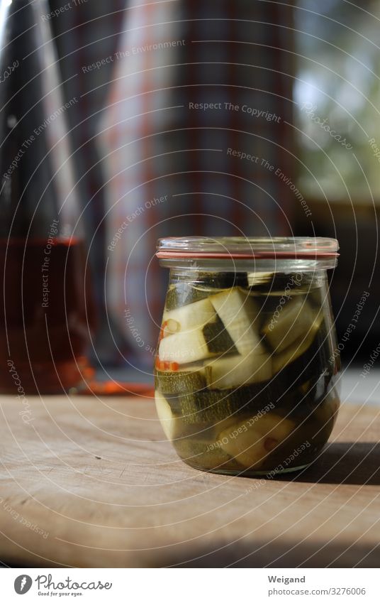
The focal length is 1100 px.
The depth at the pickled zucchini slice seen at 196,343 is 408 millimeters.
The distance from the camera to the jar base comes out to 416 millimeters.
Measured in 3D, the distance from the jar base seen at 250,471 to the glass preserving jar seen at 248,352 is 49 millimeters.
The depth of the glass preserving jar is 400 millimeters.
